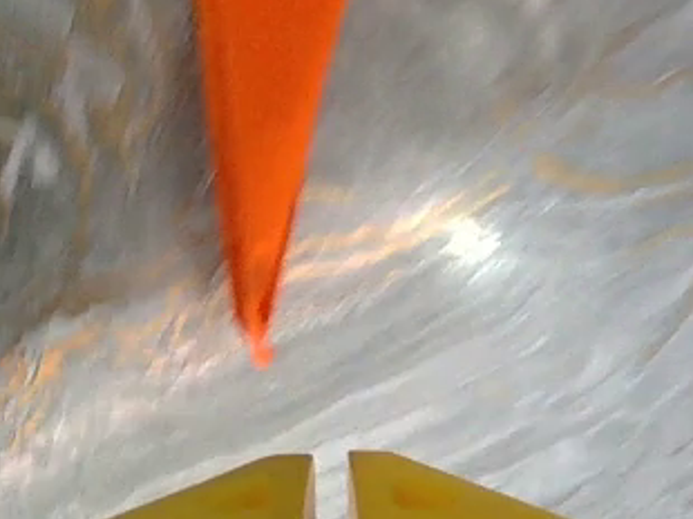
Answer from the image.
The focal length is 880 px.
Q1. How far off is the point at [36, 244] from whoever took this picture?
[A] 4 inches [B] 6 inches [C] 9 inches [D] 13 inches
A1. A

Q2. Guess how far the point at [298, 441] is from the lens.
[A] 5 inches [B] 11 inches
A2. A

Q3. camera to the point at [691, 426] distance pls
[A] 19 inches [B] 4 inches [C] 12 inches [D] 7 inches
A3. D

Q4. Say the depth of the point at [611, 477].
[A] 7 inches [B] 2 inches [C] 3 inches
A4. A

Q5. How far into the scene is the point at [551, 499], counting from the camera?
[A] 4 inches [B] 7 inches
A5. B

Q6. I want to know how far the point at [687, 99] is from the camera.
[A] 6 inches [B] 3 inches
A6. A

